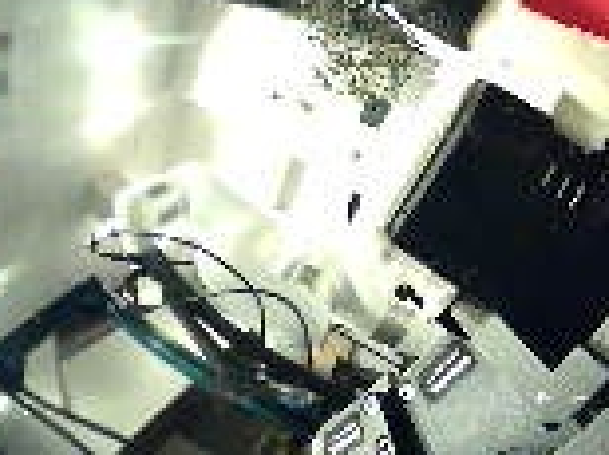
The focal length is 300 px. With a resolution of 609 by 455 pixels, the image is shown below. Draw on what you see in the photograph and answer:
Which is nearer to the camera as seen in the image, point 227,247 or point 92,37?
point 227,247

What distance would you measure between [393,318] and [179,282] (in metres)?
0.314

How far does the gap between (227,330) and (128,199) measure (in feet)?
0.895

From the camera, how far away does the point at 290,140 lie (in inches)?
137.10

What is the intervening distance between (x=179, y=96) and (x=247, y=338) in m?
3.949

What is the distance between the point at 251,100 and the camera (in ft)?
11.106

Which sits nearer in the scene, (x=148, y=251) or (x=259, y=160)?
(x=148, y=251)

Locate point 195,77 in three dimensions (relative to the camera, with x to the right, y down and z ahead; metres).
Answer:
(-1.424, -1.822, 3.396)

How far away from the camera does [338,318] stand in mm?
489

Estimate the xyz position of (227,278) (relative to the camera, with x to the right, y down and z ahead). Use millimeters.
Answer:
(-117, 82, 474)

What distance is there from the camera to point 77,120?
7.999ft

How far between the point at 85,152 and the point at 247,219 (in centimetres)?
322.5

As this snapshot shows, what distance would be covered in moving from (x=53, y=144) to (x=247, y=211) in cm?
295.6

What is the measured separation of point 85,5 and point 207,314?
9.678 feet

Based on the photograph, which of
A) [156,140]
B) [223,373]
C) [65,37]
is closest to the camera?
[223,373]

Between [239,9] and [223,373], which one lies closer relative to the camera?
[223,373]

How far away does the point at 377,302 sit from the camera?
0.465 m

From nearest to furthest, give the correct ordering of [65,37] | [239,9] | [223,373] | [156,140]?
[223,373] < [65,37] < [239,9] < [156,140]

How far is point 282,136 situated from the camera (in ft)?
11.439

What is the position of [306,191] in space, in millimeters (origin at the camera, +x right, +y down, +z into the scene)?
(22, -423, 3702)

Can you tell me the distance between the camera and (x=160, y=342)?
68.1 centimetres

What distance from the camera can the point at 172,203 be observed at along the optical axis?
0.505 m

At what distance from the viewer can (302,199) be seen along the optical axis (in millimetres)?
3759
